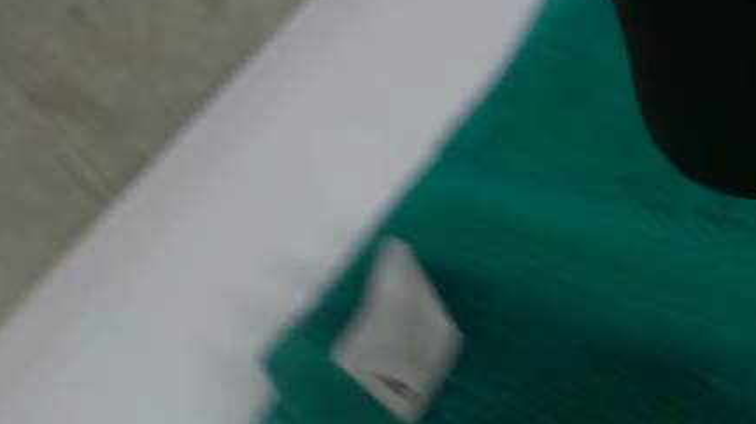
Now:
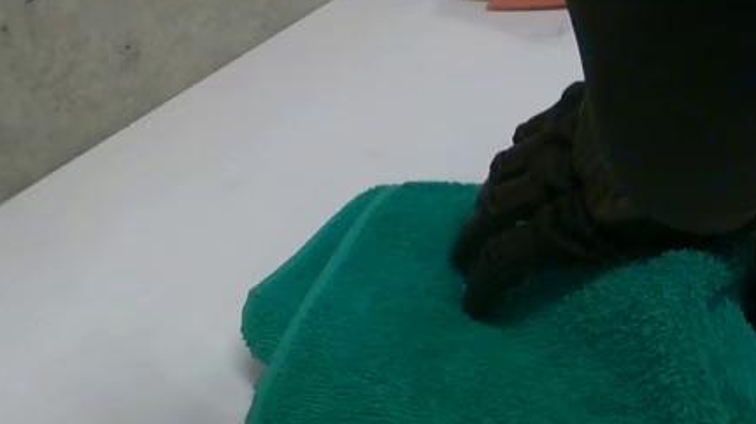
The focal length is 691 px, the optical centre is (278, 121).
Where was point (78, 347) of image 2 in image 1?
[215, 287]
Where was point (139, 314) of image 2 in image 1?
[274, 233]
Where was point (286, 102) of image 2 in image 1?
out of view
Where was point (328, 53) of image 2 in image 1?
out of view
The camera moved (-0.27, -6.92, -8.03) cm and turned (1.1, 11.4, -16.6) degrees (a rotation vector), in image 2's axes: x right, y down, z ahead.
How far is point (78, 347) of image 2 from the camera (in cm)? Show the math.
Same point in image 1: (215, 287)
Lens distortion: small
Without the rotation = (215, 287) rotated by (-1.1, -11.4, 16.6) degrees = (23, 262)
Disparity in y = 262 - 347 = -85 px
Pixels from centre = 262 - 121 = 141 px
Depth = (focal length * move down - pixels from centre * move ahead) / disparity = (691 * (-6.92) - 141 * (-8.03)) / (-85) = (-4781.72 - (-1132.23)) / (-85) = -3649.49 / (-85) = 42.9 cm
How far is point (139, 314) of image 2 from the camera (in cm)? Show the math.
Same point in image 1: (274, 233)
Lens distortion: small
Without the rotation = (274, 233) rotated by (-1.1, -11.4, 16.6) degrees = (101, 223)
Disparity in y = 223 - 314 = -91 px
Pixels from centre = 223 - 121 = 102 px
Depth = (focal length * move down - pixels from centre * move ahead) / disparity = (691 * (-6.92) - 102 * (-8.03)) / (-91) = (-4781.72 - (-819.06)) / (-91) = -3962.66 / (-91) = 43.5 cm
